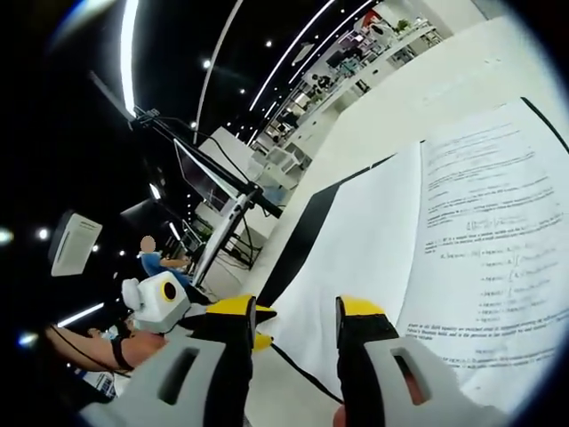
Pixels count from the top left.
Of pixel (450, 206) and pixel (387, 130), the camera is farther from pixel (387, 130).
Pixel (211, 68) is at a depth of 82 inches.
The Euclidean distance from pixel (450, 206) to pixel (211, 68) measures 133 inches.
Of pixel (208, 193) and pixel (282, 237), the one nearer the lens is pixel (282, 237).
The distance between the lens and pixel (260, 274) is 16 inches.
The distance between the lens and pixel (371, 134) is 15 inches.
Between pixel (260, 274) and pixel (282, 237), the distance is 4 inches.
